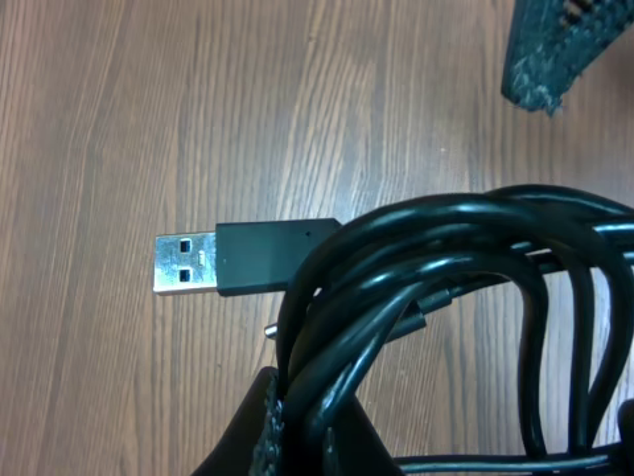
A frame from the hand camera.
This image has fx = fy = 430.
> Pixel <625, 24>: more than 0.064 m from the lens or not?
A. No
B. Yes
B
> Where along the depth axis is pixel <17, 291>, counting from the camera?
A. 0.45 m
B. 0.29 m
A
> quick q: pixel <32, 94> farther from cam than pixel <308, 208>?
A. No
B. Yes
B
